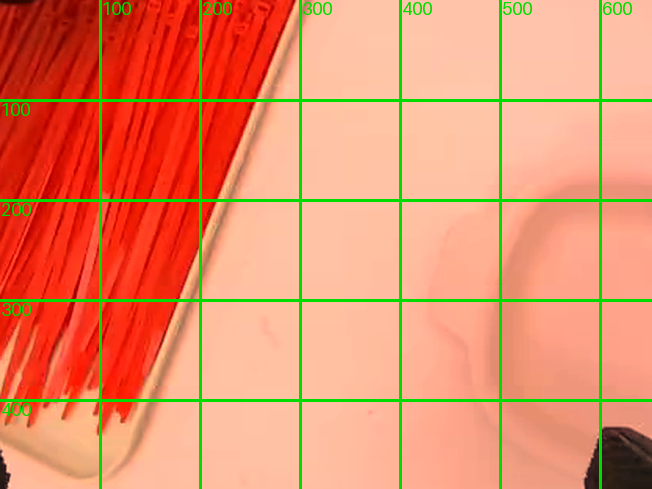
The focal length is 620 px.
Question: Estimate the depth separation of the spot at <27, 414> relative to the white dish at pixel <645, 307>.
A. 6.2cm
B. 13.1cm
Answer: A

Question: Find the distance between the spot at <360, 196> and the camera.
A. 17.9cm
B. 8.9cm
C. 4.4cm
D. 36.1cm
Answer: D

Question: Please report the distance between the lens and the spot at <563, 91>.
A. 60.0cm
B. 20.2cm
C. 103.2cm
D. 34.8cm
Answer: D

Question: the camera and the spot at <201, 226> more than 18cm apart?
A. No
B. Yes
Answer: B

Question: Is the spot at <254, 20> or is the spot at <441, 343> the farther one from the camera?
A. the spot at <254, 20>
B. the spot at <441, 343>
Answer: A

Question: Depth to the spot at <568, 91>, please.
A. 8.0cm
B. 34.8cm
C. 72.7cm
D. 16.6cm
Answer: B

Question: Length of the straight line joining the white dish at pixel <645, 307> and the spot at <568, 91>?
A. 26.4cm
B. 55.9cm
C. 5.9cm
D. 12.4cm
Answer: D

